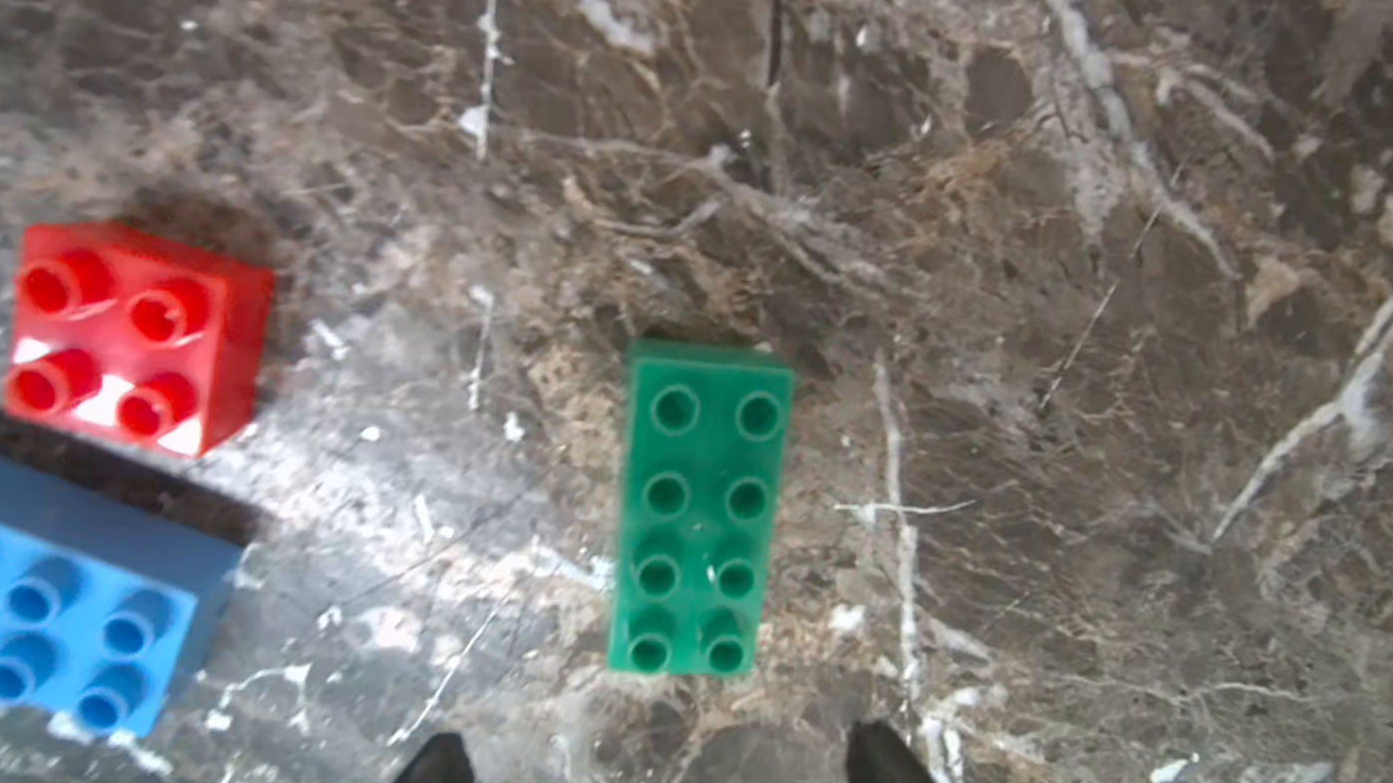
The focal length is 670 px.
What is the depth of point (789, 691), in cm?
17.1
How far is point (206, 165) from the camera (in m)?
0.128
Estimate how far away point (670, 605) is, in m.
0.139
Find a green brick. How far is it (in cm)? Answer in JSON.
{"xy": [705, 397], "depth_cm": 13.0}
